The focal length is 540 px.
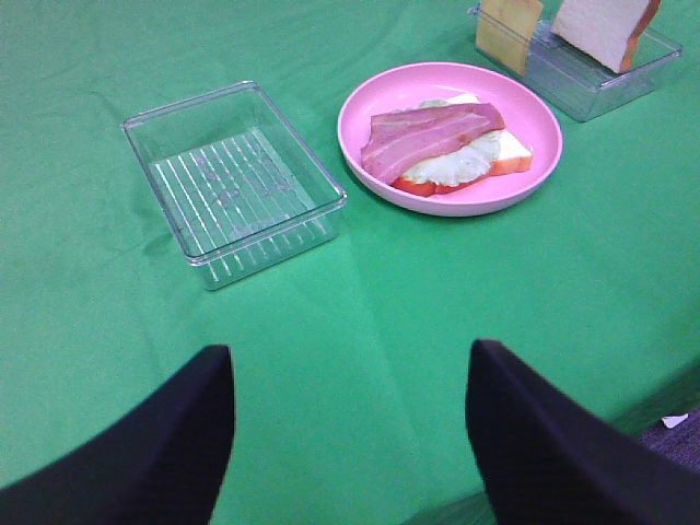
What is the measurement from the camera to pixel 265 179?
0.51 metres

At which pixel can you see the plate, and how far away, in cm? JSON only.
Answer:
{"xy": [525, 109], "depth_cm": 54.6}

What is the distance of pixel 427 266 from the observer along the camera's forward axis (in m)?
0.45

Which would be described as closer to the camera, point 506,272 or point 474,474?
point 474,474

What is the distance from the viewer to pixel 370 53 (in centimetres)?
65.4

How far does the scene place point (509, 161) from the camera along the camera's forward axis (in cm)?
49.8

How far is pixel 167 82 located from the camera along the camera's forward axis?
0.61m

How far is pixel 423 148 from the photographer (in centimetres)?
48.4

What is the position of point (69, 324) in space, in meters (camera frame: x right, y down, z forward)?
(-0.210, 0.065, 0.411)

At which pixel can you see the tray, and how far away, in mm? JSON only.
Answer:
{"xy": [235, 176], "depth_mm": 513}

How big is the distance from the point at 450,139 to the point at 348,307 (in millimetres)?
188

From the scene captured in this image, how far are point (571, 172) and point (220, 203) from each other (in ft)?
1.09

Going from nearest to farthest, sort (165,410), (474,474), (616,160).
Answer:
(165,410), (474,474), (616,160)

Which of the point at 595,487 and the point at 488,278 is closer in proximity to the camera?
the point at 595,487

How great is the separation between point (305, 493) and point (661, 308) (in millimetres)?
299

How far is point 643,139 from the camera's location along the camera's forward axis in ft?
1.80

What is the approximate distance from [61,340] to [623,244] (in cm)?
45.4

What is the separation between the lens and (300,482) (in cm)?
33.7

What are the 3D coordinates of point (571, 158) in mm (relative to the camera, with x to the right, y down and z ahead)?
(219, -79, 531)
